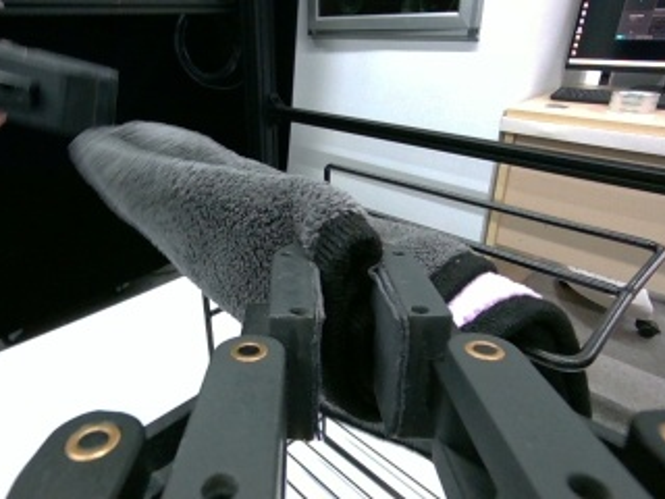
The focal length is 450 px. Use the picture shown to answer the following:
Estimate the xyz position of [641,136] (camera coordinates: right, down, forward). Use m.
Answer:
(0.725, -0.268, 1.116)

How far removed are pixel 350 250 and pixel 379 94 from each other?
152.3 cm

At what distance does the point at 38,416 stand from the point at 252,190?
45.5 centimetres

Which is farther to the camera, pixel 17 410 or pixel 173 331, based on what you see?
pixel 173 331

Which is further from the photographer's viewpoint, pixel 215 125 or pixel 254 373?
pixel 215 125

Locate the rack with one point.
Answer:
[587,281]

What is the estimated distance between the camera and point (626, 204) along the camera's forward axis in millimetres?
1227

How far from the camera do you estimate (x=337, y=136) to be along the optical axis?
1683mm

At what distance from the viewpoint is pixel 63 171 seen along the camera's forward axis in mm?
1243

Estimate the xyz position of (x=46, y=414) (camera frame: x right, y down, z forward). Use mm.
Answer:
(-289, 167, 434)

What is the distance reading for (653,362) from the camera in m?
1.48

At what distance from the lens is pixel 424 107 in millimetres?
1436

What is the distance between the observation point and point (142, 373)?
494mm

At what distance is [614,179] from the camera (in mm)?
903

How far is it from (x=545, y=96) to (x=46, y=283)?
1.65 m

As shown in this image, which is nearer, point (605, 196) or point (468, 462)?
point (468, 462)

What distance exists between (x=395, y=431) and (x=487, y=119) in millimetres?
1388

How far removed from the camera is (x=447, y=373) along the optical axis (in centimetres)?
7.0
